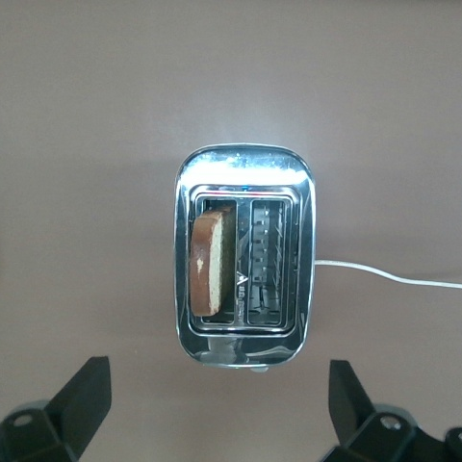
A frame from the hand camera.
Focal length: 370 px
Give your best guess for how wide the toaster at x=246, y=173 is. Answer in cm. 15.3
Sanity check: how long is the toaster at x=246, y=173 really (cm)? 24.8
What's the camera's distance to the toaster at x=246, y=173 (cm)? 39.2
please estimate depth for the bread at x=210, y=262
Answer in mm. 357
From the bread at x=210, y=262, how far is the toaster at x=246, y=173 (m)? 0.103
